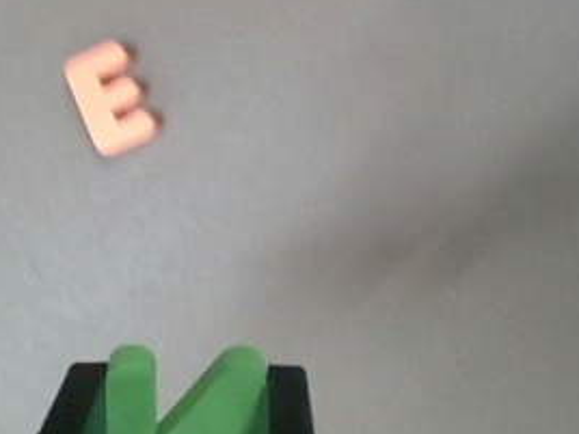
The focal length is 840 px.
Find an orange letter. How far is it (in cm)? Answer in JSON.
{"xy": [109, 96], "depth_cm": 26.3}
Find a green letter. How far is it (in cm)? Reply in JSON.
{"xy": [223, 413], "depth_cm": 15.1}
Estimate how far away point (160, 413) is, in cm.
26.7
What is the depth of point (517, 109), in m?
0.25
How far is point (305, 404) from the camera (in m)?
0.15
